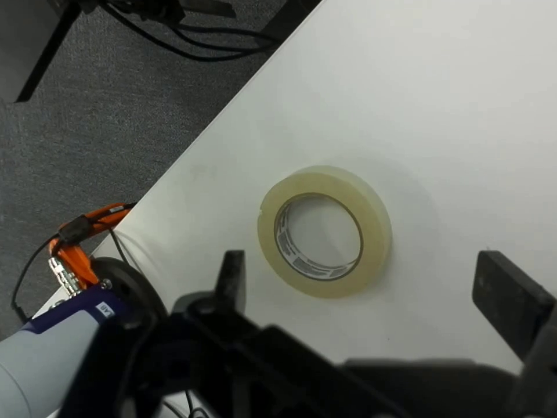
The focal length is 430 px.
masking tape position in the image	[317, 183]
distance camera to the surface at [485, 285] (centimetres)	15.1
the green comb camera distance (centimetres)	not in view
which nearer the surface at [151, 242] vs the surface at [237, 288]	surface at [237, 288]
